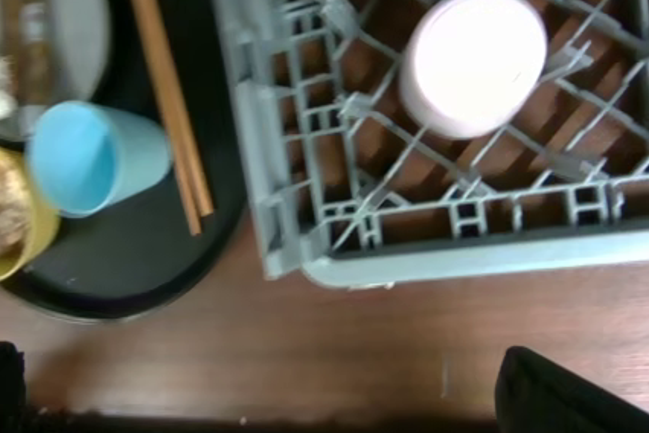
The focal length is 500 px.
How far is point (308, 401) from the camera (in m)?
0.39
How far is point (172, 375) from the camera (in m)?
0.43
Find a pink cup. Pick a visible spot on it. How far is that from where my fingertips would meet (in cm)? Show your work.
Where the fingertips would meet: pixel (256, 370), depth ≈ 9.5 cm
Pink cup: pixel (476, 57), depth ≈ 22.0 cm
Ahead = object depth - fingertip depth = 22.0 - 9.5 = 12.5 cm
Right of the fingertips ≈ 9.8 cm
Down from the fingertips ≈ -9.4 cm
Total distance = √(ahead² + right² + down²) = √(12.5² + 9.8² + (-9.4)²) = 18.5 cm
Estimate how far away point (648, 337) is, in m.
0.30
